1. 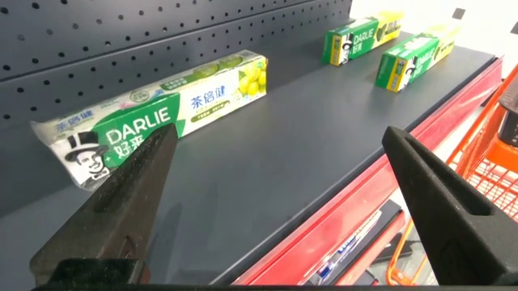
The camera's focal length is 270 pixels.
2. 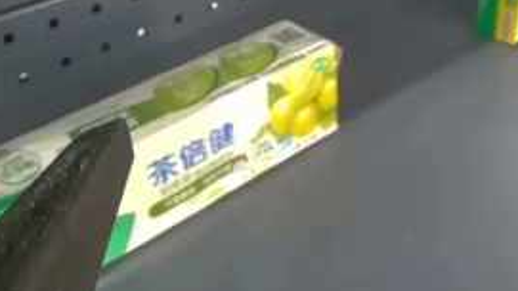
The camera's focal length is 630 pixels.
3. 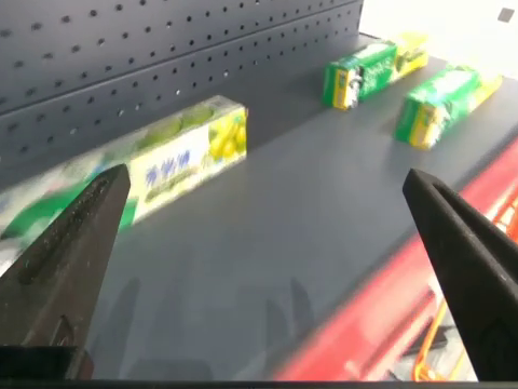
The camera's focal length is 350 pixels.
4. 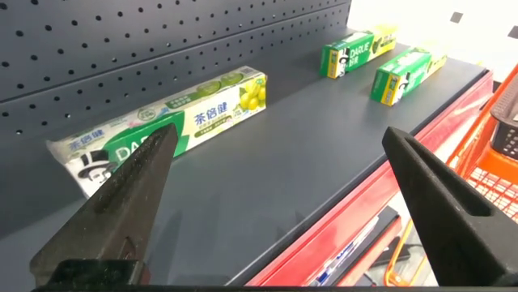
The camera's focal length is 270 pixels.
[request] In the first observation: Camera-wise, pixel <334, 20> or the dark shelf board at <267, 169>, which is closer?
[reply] the dark shelf board at <267, 169>
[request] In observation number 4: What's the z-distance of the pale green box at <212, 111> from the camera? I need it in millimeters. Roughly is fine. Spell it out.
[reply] two hundred ninety-seven millimetres
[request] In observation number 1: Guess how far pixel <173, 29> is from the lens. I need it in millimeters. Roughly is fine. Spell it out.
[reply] three hundred sixty-seven millimetres
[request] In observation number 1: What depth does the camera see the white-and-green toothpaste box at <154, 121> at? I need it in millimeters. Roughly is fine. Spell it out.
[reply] two hundred fifty-two millimetres
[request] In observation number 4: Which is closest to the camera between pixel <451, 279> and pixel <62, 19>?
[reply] pixel <451, 279>
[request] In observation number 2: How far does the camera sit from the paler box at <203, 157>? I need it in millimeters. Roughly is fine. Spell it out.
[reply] two hundred seventy-six millimetres
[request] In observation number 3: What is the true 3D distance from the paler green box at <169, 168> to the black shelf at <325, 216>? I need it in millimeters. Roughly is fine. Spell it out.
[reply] one hundred twenty-nine millimetres
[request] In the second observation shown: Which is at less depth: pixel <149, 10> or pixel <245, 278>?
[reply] pixel <245, 278>
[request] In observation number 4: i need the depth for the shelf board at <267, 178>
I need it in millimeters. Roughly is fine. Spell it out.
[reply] two hundred seventy millimetres
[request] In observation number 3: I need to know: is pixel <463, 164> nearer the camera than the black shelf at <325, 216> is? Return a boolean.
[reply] false
